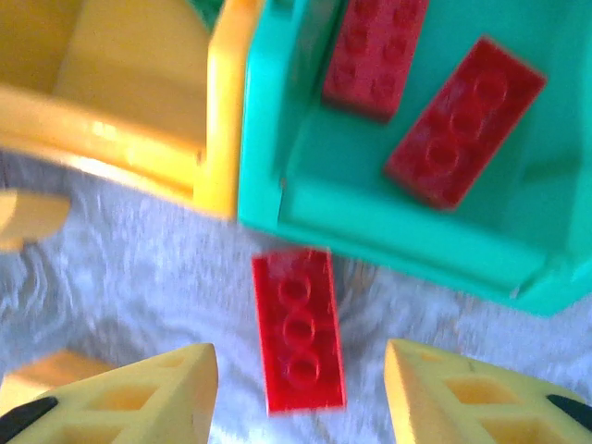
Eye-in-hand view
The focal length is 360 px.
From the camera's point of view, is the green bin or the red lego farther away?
red lego
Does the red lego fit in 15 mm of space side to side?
No
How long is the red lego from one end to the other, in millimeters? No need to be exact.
65
